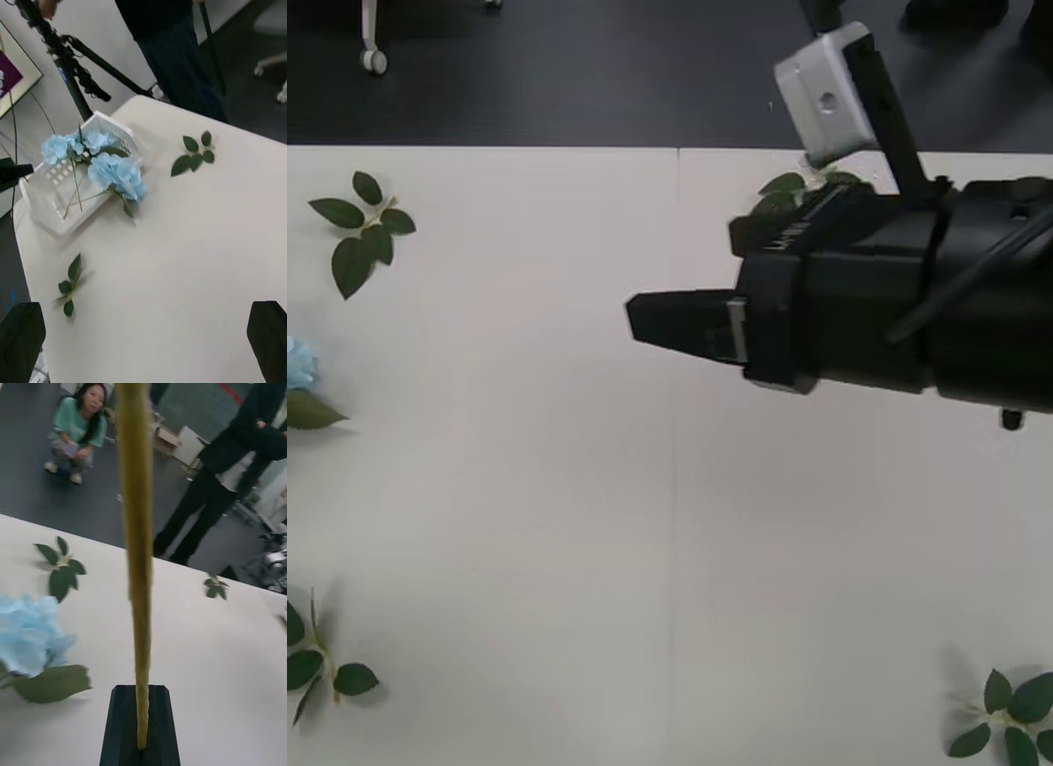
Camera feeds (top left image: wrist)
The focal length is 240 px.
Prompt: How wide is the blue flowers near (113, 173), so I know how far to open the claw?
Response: Approximately 9 cm.

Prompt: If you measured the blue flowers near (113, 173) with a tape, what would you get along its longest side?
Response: Approximately 16 cm.

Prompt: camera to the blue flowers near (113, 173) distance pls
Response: Approximately 60 cm.

